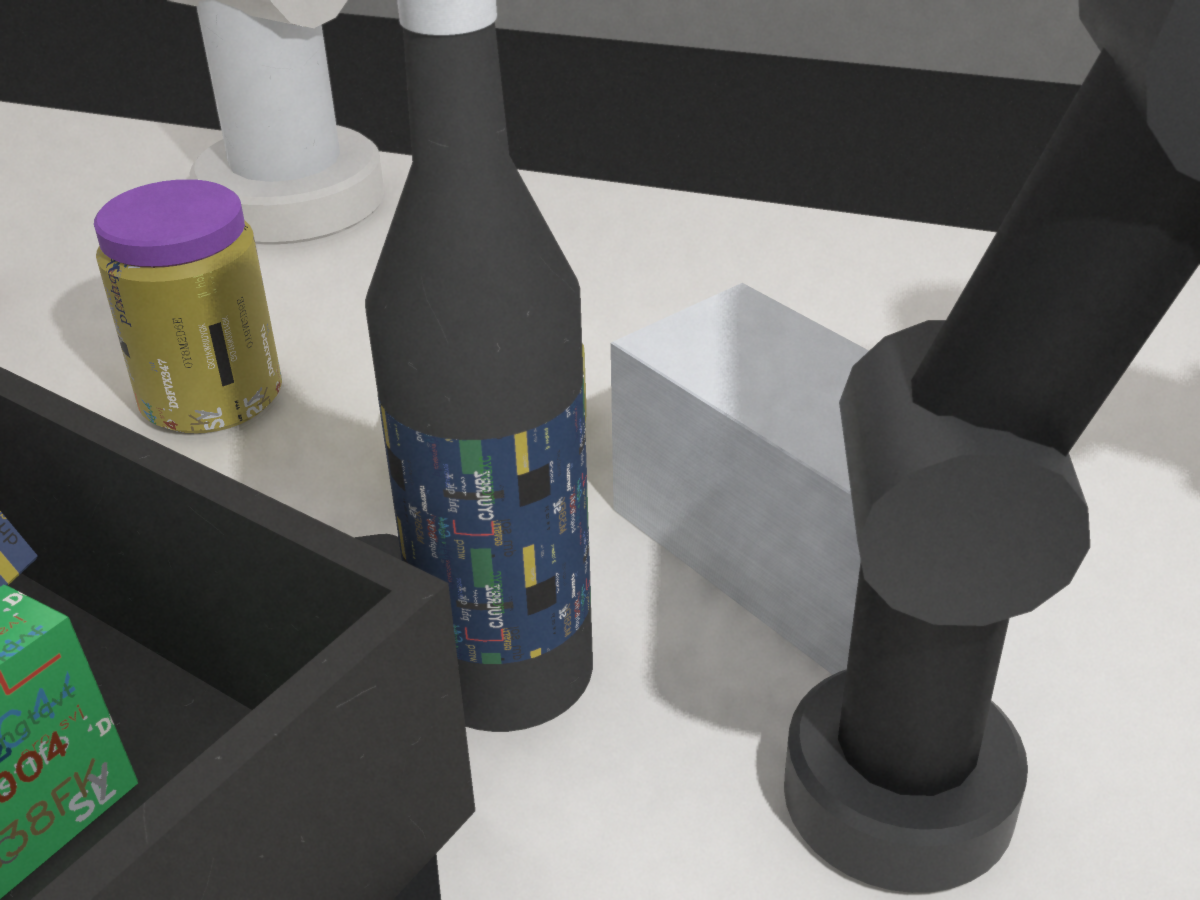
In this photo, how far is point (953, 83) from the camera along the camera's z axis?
3.118 m

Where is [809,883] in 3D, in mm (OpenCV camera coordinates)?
(77, 159, 489)

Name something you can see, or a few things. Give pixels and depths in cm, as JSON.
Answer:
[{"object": "box", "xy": [744, 459], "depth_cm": 55.9}]

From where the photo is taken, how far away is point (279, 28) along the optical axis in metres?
0.840

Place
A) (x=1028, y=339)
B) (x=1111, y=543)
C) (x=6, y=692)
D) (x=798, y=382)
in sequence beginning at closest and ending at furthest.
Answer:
1. (x=1028, y=339)
2. (x=6, y=692)
3. (x=798, y=382)
4. (x=1111, y=543)

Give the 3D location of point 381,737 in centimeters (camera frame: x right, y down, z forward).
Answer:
(-7.3, 9.6, 44.4)

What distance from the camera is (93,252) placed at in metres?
0.895

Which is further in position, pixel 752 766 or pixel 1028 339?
pixel 752 766

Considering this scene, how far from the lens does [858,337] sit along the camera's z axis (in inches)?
31.08

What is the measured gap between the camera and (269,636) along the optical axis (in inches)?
20.25

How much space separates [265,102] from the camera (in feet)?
2.834

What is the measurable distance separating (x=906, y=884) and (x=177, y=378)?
1.448 feet

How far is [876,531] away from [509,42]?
3205 mm

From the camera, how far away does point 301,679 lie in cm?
41.3

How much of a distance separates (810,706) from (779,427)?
0.375 ft

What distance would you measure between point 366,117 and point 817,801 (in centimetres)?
276.5

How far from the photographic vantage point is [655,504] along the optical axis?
0.630m

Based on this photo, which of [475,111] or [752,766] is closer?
[475,111]
